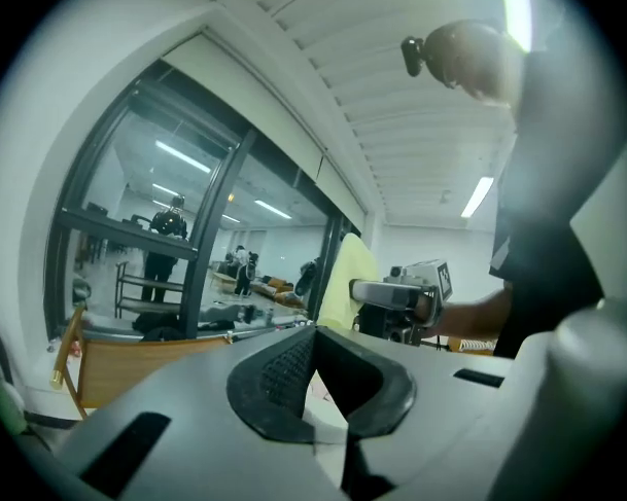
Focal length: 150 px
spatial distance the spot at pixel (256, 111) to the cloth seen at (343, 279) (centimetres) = 141.4
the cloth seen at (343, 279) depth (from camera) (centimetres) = 17.0
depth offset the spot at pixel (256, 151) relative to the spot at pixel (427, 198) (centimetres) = -118.3
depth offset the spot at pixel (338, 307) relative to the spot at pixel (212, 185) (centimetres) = -73.5
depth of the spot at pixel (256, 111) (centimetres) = 91.9
